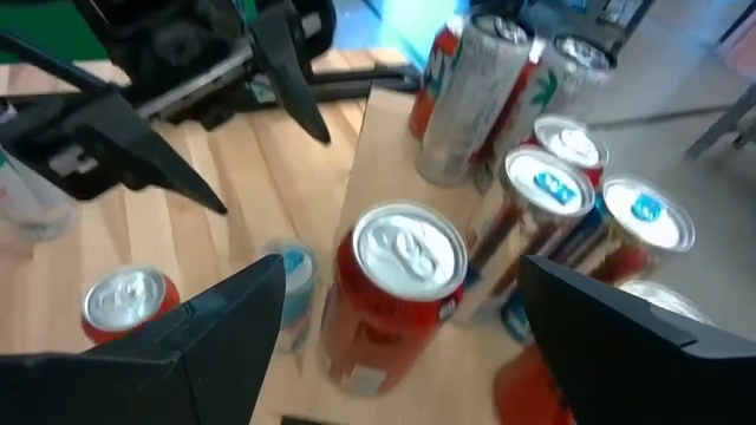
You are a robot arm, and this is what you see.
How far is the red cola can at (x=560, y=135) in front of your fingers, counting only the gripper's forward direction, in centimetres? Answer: 17.6 cm
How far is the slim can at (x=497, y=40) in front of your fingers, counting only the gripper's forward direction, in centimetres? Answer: 21.2 cm
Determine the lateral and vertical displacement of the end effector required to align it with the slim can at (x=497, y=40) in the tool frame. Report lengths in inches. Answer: right by 3.1 in; up by 2.9 in
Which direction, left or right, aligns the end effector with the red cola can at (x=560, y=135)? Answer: right
